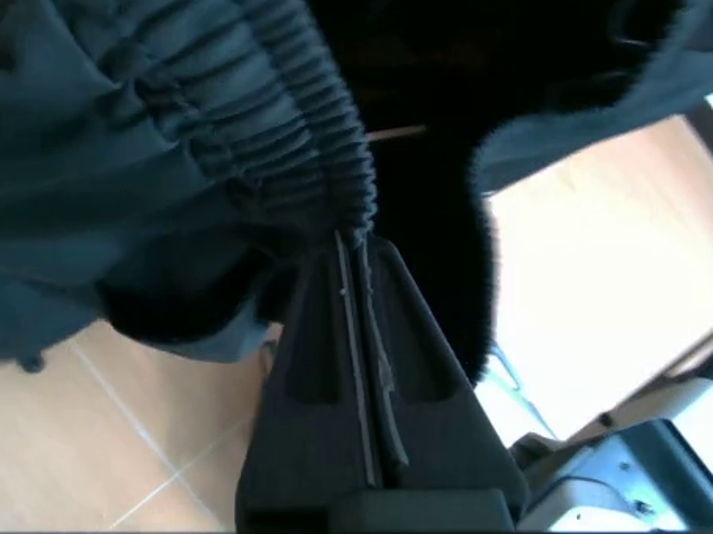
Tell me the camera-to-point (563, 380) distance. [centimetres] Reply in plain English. The depth is 135.5 centimeters.
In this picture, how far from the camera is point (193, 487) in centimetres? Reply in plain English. Depth: 110.9 centimeters.
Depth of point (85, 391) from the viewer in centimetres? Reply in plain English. Point (85, 391) sits about 109.7 centimeters away.
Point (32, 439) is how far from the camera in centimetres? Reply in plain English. Around 106.2 centimeters.
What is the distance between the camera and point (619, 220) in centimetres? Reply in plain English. 144.5 centimeters or so.
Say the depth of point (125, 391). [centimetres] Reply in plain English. Approximately 111.2 centimeters.
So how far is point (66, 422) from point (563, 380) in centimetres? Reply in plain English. Best guess: 120.5 centimeters.
